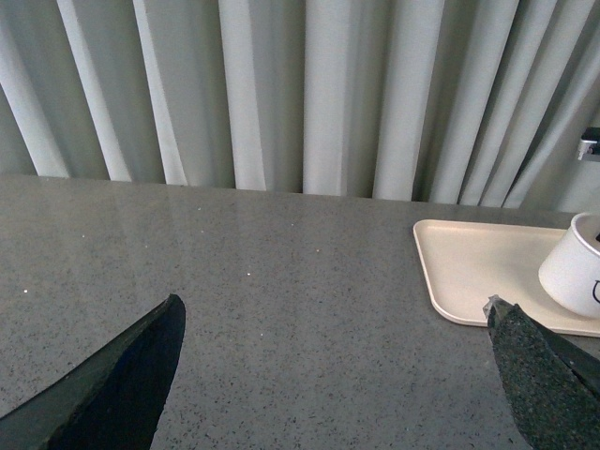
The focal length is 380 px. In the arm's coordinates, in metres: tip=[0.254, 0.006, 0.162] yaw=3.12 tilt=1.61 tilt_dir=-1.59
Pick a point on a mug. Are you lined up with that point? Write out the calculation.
Mug: pixel (575, 267)
Spot straight below the gripper: below the picture
Gap right in the picture ≈ 0.282 m
Gap up in the picture ≈ 0.239 m
Picture right, in the arm's axes = (cos(yaw), sin(yaw)) = (cos(3.12), sin(3.12)) = (-1.000, 0.022)
Picture up, in the arm's axes = (-sin(yaw), cos(yaw)) = (-0.022, -1.000)
Move = gap right × picture right + gap up × picture up = 0.282 × (-1.000, 0.022) + 0.239 × (-0.022, -1.000) = (-0.287, -0.233) m
Goal = tip + move = (0.254, 0.006) + (-0.287, -0.233) = (-0.033, -0.227) m
Distance to move = √((-0.287)² + (-0.233)²) = 0.370 m
Lined up (within 0.02 m)? 0.370 ≥ 0.02, so no
